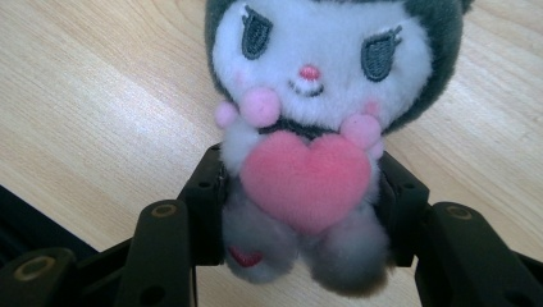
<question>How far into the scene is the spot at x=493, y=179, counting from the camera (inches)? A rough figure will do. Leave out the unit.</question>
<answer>5</answer>
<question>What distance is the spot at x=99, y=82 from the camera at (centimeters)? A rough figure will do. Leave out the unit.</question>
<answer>14</answer>
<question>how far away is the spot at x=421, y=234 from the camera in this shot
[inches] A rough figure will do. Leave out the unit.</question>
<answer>3</answer>
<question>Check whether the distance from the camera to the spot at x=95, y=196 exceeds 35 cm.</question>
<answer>No.</answer>
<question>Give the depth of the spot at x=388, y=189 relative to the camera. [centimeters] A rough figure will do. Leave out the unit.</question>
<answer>8</answer>
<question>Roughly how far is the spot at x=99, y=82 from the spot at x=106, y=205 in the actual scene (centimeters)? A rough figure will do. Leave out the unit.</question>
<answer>7</answer>
